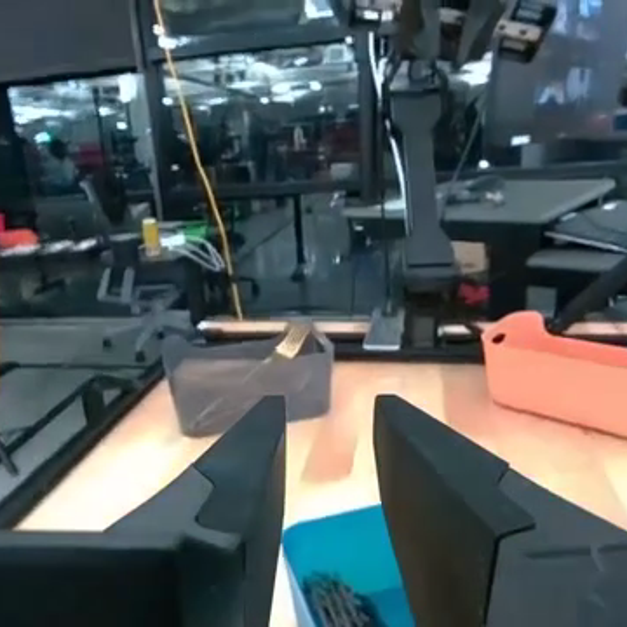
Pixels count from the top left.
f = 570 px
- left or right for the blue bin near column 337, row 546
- right
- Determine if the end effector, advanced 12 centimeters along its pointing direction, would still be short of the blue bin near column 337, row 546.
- yes
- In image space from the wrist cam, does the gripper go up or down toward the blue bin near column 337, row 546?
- down
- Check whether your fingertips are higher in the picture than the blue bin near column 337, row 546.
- yes
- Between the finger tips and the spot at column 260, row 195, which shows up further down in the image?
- the finger tips
